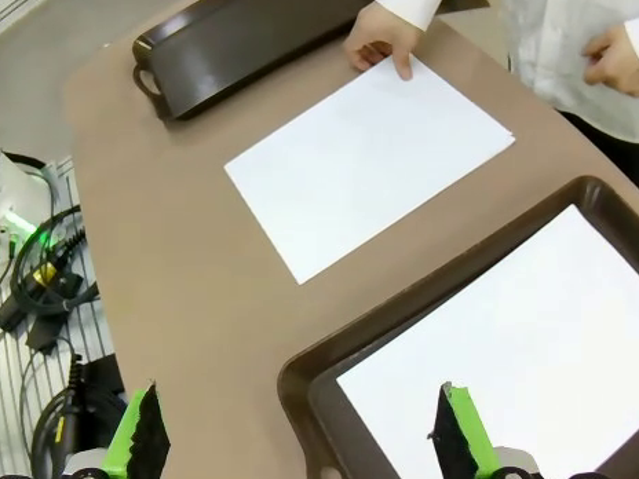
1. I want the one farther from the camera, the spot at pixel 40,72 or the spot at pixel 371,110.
The spot at pixel 40,72
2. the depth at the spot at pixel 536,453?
Around 368 mm
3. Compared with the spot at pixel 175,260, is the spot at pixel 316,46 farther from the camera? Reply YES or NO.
YES
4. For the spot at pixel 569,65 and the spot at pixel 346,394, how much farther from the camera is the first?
Around 155 mm
